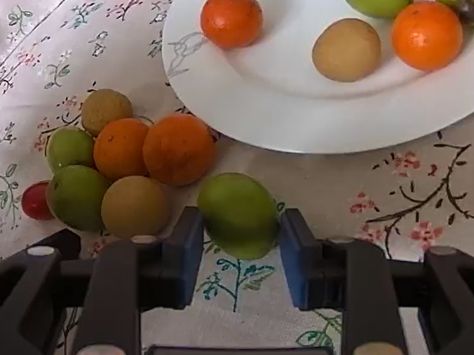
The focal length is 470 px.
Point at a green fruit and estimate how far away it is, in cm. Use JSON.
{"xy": [239, 211], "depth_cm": 14.0}
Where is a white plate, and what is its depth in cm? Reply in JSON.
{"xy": [414, 103], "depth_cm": 17.6}
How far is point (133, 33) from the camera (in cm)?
30.5
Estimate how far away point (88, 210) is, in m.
0.200
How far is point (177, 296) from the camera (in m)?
0.095
